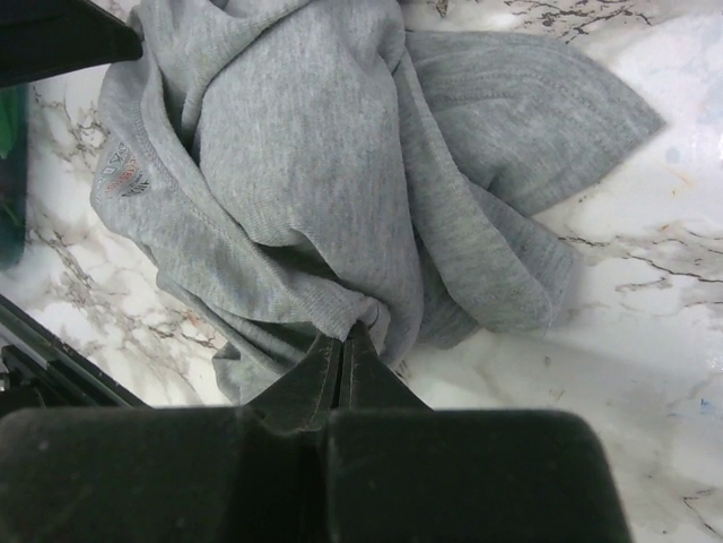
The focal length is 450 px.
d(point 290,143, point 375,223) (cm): 3.5
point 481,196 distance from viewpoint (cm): 15.8
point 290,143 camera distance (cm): 13.1
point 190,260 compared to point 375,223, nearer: point 375,223
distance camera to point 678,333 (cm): 14.5
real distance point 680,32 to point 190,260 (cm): 17.3
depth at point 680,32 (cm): 13.3
